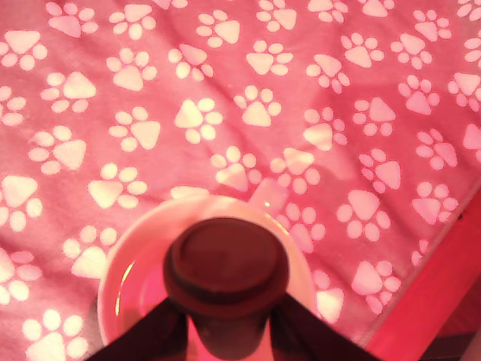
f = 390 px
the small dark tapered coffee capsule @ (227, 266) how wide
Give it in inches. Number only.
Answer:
1.2
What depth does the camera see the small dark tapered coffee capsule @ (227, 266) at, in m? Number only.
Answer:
0.102
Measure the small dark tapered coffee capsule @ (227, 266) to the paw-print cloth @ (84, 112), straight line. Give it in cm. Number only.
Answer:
18.6
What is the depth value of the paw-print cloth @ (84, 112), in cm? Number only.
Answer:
24.9
